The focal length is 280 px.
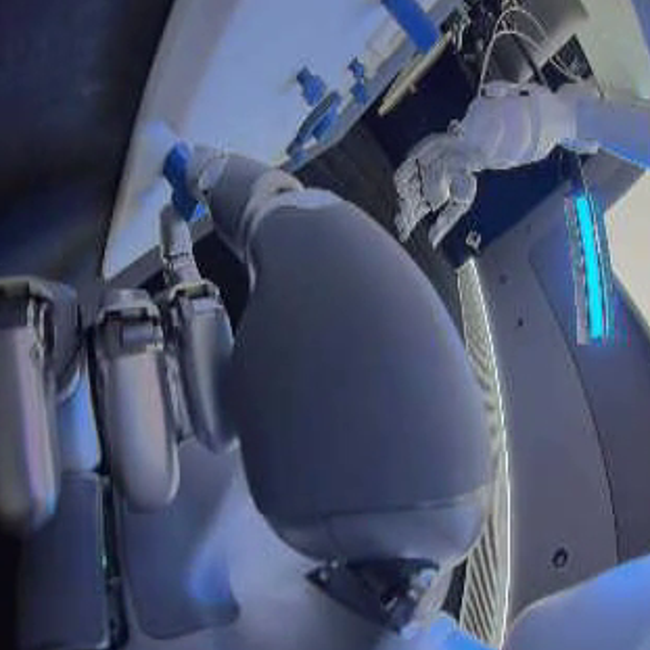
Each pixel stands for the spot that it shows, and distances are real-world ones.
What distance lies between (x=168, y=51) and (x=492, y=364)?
227.9 centimetres

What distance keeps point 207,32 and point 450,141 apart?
42.0 cm

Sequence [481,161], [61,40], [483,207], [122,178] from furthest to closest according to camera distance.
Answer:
[483,207] > [481,161] > [122,178] > [61,40]

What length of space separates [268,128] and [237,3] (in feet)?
0.416

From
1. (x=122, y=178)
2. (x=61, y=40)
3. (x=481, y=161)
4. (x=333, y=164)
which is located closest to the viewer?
(x=61, y=40)

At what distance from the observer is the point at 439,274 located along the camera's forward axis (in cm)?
232.7

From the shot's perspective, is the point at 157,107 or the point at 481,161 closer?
the point at 157,107

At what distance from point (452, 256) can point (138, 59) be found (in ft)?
9.965

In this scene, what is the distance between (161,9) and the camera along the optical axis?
1.78 inches

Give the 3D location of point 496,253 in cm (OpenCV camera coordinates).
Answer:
(175.1, -49.0, 259.2)

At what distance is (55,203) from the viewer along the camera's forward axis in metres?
0.064

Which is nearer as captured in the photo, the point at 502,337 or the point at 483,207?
the point at 502,337

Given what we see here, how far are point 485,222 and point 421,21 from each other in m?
3.007

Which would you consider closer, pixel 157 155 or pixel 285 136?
pixel 157 155

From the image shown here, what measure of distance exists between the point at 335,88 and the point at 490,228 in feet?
9.672

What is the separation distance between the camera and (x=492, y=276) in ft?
8.136

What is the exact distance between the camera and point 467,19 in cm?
95.3

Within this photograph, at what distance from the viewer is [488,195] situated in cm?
248.0

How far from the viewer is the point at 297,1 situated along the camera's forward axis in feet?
0.223

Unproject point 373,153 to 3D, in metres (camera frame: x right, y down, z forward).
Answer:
(0.436, -1.098, 2.135)

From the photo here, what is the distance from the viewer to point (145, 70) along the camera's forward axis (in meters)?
0.058

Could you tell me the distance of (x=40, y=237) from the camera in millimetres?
67

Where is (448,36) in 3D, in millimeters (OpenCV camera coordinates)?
(775, -1205, 1172)
